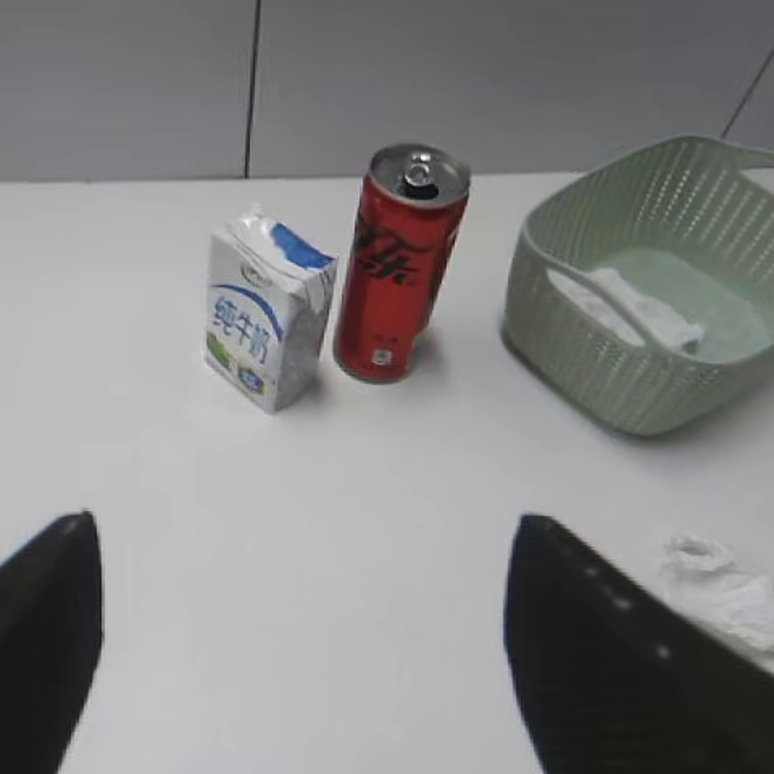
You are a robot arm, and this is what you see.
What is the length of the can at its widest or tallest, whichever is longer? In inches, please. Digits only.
5.7
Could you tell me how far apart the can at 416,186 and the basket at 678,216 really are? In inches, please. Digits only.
11.1
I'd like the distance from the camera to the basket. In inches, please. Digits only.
23.0
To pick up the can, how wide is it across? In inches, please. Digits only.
2.0
